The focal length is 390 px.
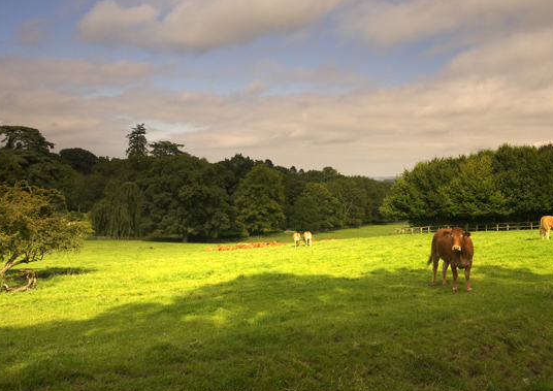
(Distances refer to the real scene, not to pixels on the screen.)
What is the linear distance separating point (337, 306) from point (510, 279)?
25.1 ft

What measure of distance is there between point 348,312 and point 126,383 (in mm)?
5935

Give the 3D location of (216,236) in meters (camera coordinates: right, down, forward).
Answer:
(-9.24, 6.32, 60.79)

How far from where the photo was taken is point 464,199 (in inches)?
1847

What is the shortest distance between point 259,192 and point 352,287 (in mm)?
56029

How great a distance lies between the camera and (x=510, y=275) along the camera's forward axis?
15242 mm

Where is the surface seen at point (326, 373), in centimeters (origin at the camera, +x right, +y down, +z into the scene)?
(96, 341, 761)

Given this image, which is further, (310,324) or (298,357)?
(310,324)

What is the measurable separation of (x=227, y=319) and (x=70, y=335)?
3805 millimetres

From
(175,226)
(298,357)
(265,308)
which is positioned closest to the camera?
(298,357)

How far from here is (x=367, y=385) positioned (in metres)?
7.43

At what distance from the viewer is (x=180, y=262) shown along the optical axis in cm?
2613

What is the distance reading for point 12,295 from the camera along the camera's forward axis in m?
15.5

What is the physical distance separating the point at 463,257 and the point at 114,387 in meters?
10.9

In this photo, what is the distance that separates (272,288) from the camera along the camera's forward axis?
15.2 metres

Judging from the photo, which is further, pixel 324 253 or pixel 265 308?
pixel 324 253

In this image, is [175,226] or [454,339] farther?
[175,226]

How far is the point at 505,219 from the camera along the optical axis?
48.2 meters

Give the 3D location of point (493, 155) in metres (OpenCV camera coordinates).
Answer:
(28.49, -5.27, 50.61)

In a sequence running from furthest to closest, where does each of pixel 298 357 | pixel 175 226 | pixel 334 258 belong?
1. pixel 175 226
2. pixel 334 258
3. pixel 298 357

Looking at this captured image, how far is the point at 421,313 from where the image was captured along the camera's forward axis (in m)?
10.4

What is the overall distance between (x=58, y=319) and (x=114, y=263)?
16814 millimetres

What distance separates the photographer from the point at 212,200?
193ft
